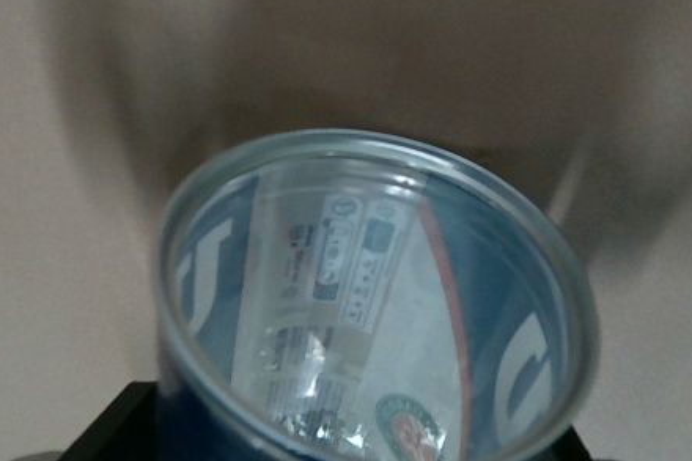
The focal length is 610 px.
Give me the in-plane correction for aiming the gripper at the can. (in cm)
right: 1.1, up: 2.7
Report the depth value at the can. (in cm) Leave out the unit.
15.0
